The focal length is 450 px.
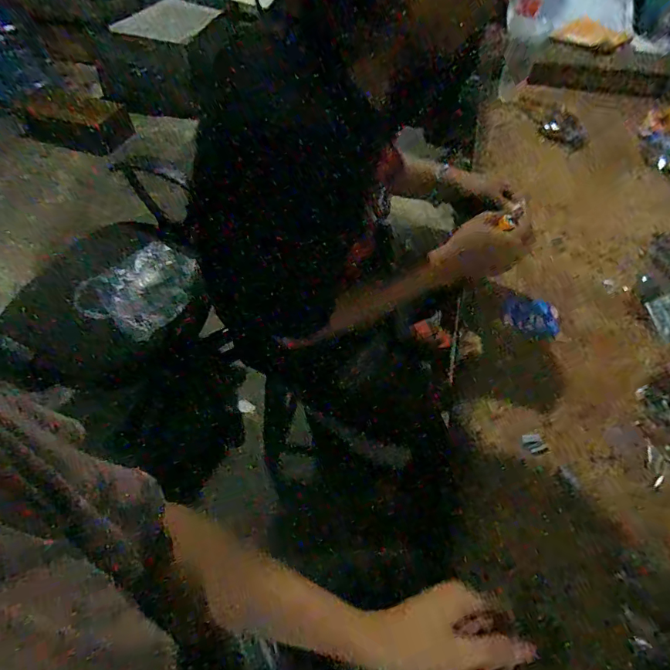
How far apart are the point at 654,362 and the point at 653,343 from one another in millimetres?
35

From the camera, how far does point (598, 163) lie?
91.9 centimetres

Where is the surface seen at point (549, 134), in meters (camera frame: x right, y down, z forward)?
(0.448, -0.419, 0.946)

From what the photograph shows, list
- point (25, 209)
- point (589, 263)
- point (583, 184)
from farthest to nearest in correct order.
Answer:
point (583, 184) → point (589, 263) → point (25, 209)

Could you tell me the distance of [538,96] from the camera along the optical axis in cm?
95.5

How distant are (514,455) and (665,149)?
765 millimetres

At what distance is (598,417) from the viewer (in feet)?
1.96

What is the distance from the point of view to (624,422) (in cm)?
59.1

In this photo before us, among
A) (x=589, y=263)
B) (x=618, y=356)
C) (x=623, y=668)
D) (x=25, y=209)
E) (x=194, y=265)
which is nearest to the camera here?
(x=25, y=209)

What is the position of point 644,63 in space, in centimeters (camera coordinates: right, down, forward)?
(67.8, -59.5, 99.1)

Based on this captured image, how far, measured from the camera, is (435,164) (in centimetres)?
67.2

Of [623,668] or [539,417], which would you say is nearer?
[623,668]

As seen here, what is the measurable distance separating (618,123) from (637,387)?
63.5cm

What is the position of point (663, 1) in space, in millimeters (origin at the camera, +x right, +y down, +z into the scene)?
(811, -824, 1116)

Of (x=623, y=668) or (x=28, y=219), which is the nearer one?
(x=28, y=219)

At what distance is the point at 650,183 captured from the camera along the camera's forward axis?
886 mm

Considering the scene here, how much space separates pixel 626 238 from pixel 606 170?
196mm

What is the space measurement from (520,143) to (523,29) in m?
0.42

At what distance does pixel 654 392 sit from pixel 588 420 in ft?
0.33

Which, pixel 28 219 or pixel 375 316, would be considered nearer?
pixel 28 219

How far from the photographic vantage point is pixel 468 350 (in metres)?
0.62

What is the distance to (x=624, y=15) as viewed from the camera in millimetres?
1155

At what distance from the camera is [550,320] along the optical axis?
0.67 metres
